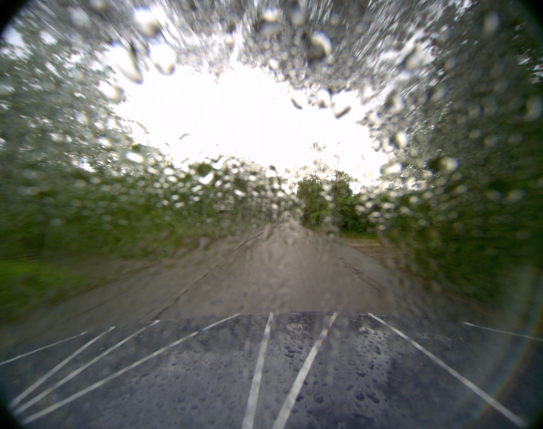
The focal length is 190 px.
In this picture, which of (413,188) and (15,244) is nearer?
(15,244)

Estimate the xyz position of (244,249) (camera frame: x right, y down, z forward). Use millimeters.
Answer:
(-1341, 1576, 9249)

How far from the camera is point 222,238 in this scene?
1165cm

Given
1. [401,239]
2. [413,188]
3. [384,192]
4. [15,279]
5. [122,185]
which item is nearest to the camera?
[15,279]

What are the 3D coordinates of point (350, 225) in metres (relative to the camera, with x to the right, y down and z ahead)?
(5.60, 0.66, 13.71)

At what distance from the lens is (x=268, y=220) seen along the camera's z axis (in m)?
37.0

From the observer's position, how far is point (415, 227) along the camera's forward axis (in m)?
11.3

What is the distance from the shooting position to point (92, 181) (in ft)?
37.7

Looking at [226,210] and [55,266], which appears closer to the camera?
[55,266]

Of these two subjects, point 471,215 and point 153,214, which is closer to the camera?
point 471,215

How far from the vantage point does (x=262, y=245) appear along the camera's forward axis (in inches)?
409

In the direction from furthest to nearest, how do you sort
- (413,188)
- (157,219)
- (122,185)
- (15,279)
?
(413,188)
(122,185)
(157,219)
(15,279)

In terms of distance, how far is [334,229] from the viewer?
13.7m

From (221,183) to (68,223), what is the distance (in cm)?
1504

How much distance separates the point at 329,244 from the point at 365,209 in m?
5.98

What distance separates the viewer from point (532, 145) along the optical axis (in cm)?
271

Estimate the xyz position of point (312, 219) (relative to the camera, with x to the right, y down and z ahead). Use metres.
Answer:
(4.28, 0.25, 20.54)

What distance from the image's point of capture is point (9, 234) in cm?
537

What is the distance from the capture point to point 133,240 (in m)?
6.15

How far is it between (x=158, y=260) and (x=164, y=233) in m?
2.14

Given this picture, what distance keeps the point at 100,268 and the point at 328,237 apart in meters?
11.8

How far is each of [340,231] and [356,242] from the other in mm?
2230

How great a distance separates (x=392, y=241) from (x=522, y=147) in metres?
10.1
